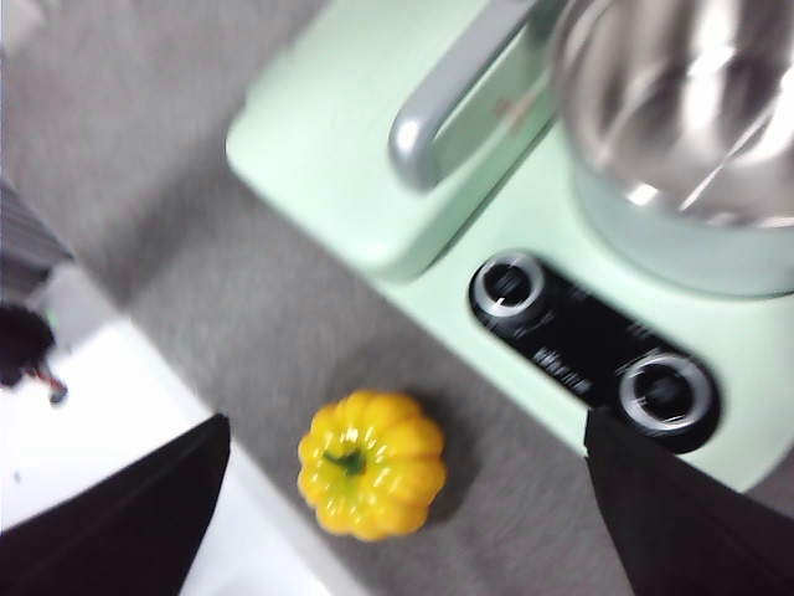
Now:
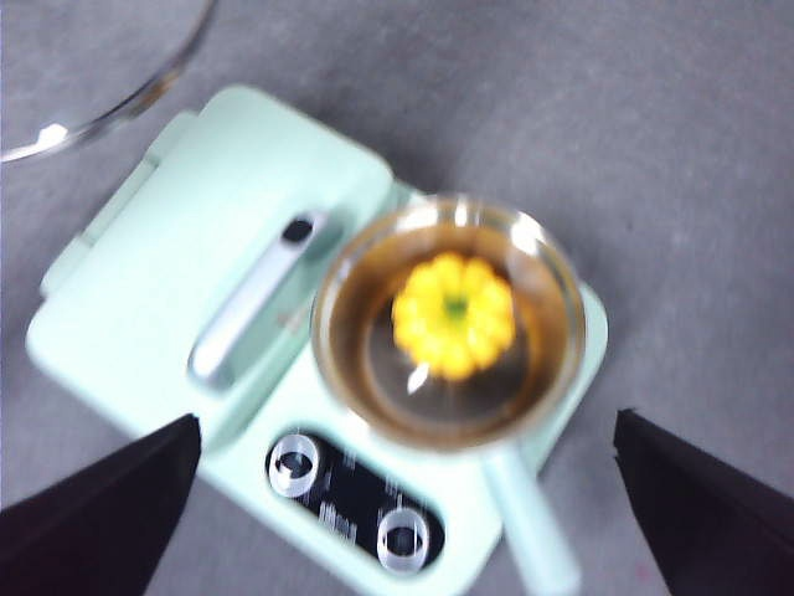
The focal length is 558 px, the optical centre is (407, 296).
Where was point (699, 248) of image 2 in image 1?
out of view
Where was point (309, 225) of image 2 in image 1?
out of view
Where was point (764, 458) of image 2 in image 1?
out of view
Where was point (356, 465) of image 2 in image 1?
[589, 298]
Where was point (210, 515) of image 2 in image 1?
[395, 373]
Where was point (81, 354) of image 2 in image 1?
[276, 156]
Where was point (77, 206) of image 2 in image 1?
hidden
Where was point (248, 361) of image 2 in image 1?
[458, 152]
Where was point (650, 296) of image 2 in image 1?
out of view
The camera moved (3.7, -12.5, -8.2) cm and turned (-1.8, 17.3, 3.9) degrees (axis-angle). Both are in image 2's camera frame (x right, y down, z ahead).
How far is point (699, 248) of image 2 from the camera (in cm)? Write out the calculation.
Same point in image 1: out of view, so can't triangulate
Depth: about 46.1 cm
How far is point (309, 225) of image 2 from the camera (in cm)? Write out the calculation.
Same point in image 1: out of view, so can't triangulate
Depth: about 34.9 cm
